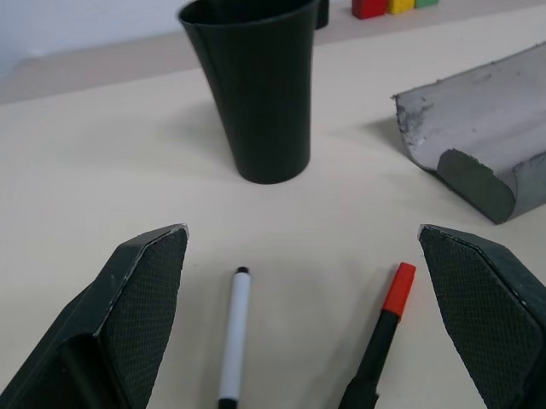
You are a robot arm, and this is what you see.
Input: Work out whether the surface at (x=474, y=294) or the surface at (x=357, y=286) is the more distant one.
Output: The surface at (x=357, y=286) is the more distant one.
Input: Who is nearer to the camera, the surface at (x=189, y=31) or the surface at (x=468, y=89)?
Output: The surface at (x=189, y=31), by the look of it.
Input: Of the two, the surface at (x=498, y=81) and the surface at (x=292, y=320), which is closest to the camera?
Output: The surface at (x=292, y=320).
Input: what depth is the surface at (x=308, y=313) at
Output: It's about 17.2 centimeters away.
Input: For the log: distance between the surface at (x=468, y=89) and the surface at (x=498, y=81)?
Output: It comes to 2.8 centimeters.
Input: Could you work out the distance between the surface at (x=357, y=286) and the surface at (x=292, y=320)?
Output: About 3.9 centimeters, straight-line.
